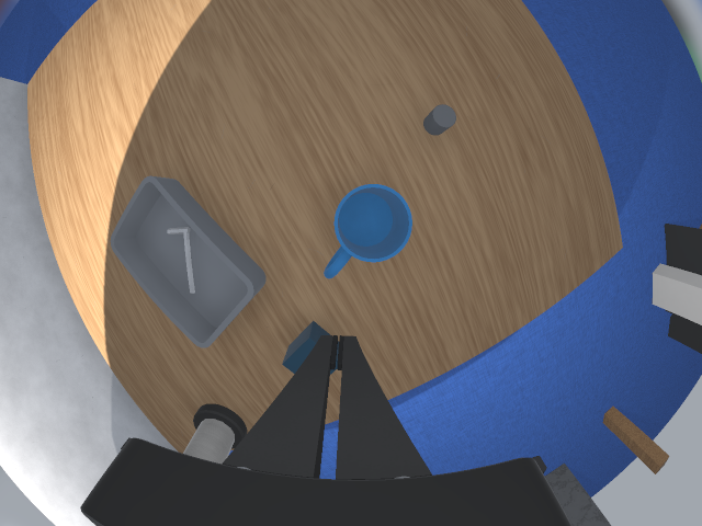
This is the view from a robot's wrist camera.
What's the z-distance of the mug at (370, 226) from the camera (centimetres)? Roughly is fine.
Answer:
approx. 31 cm
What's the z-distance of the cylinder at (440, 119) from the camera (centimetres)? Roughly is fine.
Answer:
approx. 26 cm
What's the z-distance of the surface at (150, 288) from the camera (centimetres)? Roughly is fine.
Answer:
approx. 28 cm
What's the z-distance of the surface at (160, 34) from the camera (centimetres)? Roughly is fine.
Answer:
approx. 25 cm
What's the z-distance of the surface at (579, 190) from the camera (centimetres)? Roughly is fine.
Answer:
approx. 31 cm
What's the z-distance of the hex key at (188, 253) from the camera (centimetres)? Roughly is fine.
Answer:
approx. 30 cm
